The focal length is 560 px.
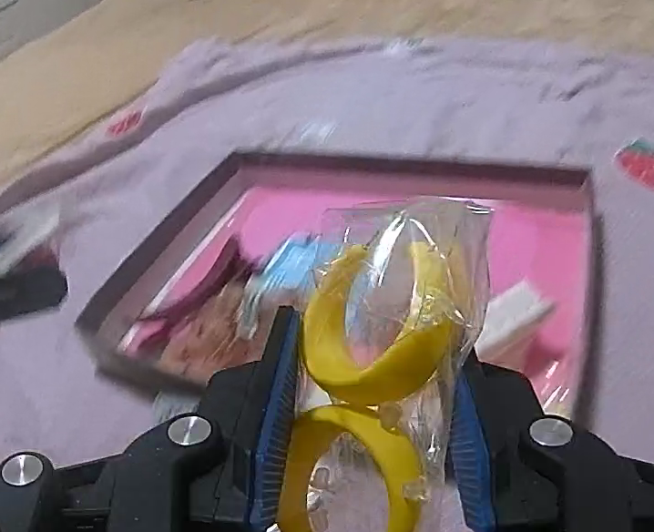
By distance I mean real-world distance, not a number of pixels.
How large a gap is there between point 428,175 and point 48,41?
1.309 meters

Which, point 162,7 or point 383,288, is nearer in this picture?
point 383,288

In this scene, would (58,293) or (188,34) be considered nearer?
(58,293)

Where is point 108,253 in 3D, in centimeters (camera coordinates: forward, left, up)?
(45.5, 18.7, 0.6)

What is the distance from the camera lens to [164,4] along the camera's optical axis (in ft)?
4.252

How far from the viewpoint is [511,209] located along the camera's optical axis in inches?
15.88

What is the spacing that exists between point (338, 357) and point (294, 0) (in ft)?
3.550

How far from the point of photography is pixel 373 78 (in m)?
0.611

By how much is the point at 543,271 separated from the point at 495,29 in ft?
1.655

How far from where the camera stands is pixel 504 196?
1.325 ft

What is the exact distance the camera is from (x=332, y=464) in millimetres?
111

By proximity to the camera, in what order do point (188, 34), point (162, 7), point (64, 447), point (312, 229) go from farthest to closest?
1. point (162, 7)
2. point (188, 34)
3. point (312, 229)
4. point (64, 447)

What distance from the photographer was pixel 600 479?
0.219 ft

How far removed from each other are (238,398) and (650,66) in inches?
24.86

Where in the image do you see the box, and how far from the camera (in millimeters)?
[411,168], 427 millimeters

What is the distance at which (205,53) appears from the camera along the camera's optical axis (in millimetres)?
766

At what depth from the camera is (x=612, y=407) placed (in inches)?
10.28

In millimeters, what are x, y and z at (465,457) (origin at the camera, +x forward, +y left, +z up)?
(87, -22, -32)
